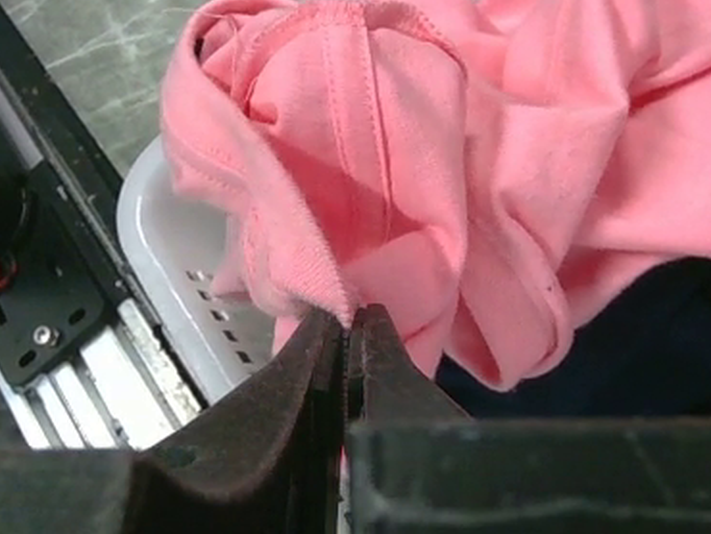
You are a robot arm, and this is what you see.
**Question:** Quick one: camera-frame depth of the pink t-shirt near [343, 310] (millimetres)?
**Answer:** 135

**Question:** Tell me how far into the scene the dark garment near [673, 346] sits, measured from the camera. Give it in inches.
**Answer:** 10.1

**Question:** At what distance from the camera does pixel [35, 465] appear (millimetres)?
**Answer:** 35

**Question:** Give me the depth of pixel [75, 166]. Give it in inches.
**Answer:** 18.0

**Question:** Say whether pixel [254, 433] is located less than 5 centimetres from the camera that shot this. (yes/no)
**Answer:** No.

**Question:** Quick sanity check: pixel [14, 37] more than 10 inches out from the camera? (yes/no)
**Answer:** Yes.

